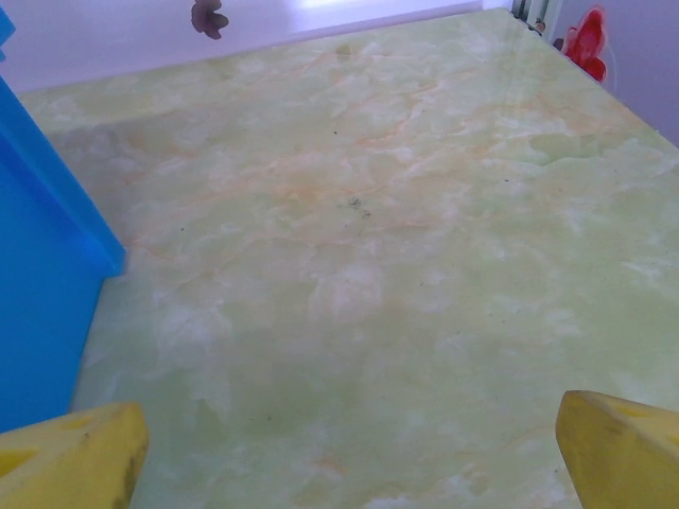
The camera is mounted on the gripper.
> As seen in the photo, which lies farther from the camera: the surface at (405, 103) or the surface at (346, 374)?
The surface at (405, 103).
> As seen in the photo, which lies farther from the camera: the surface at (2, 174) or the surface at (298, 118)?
The surface at (298, 118).
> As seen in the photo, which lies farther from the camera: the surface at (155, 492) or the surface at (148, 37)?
The surface at (148, 37).
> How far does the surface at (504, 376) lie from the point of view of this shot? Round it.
Approx. 6 inches.
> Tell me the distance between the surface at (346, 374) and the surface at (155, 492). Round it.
Approx. 3 inches.
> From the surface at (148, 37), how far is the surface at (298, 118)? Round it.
Approx. 8 inches.
